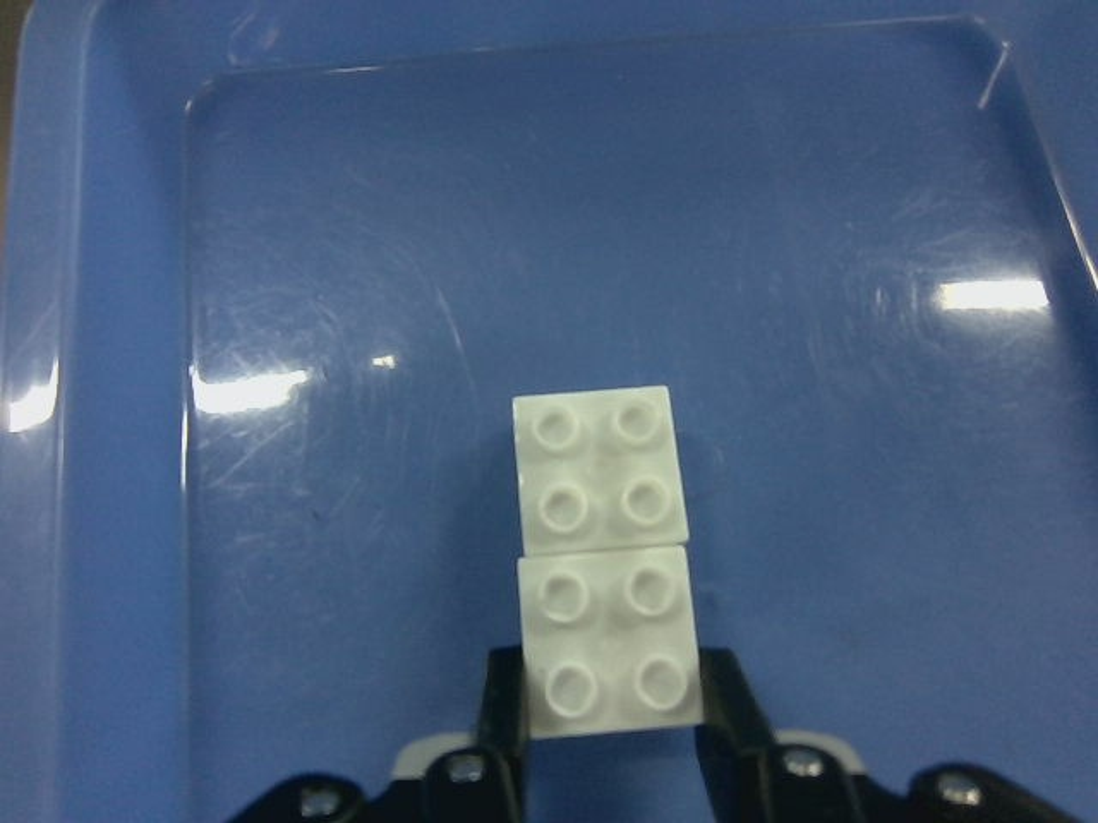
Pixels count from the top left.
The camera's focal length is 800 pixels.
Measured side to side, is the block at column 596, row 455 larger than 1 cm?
yes
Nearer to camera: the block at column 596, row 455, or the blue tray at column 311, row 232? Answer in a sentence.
In the comparison between the block at column 596, row 455 and the blue tray at column 311, row 232, the closer to the camera is the block.
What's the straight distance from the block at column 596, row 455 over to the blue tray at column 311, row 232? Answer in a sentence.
The blue tray at column 311, row 232 lies at a distance from the block at column 596, row 455 of about 9.2 cm.
